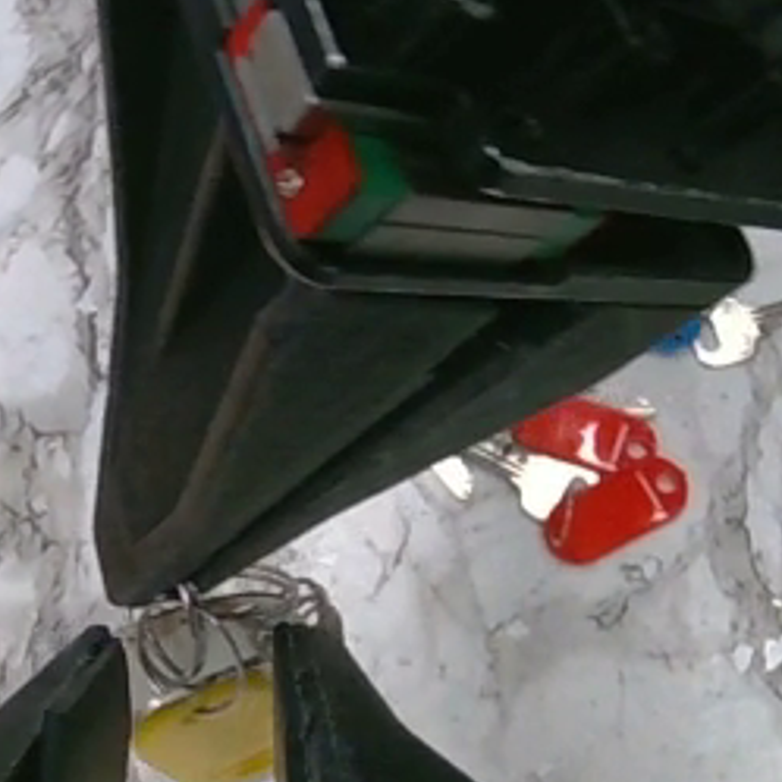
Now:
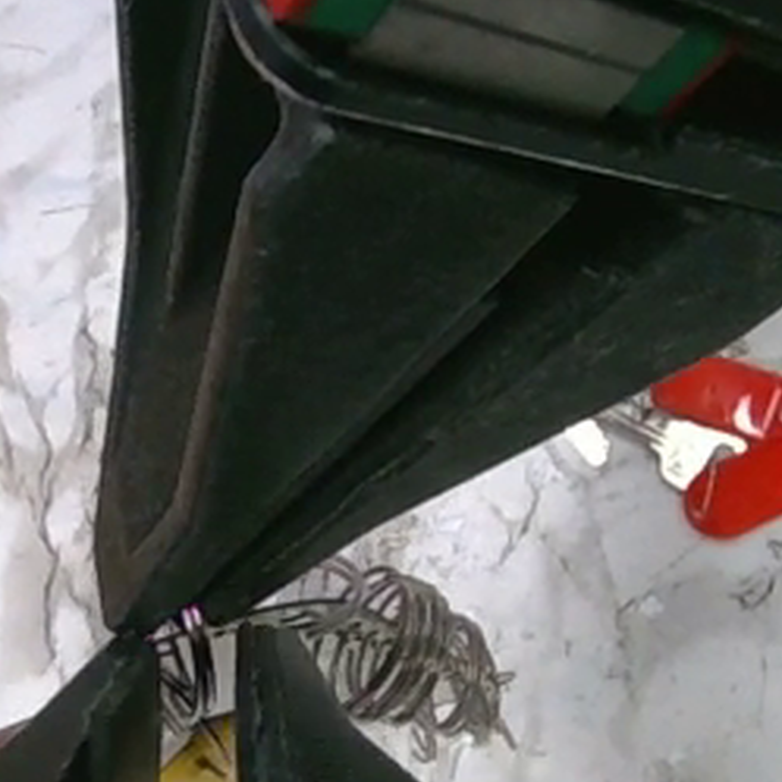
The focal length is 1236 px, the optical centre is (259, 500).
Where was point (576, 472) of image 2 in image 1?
[443, 506]
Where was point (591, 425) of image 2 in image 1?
[457, 461]
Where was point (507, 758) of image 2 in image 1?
hidden
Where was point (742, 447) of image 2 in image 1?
[595, 479]
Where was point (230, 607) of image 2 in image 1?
moved
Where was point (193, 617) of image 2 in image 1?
moved
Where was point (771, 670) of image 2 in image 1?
[627, 685]
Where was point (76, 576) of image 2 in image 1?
out of view
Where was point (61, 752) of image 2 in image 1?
on the gripper
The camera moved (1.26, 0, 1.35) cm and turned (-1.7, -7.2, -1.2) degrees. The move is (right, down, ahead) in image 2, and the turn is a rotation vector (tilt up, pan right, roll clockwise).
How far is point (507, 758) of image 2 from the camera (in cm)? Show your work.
Match in image 1: hidden, so can't triangulate
Depth ≈ 35.6 cm
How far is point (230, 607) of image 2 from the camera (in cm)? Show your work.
Match in image 1: it moved, so can't triangulate
Depth ≈ 13.9 cm
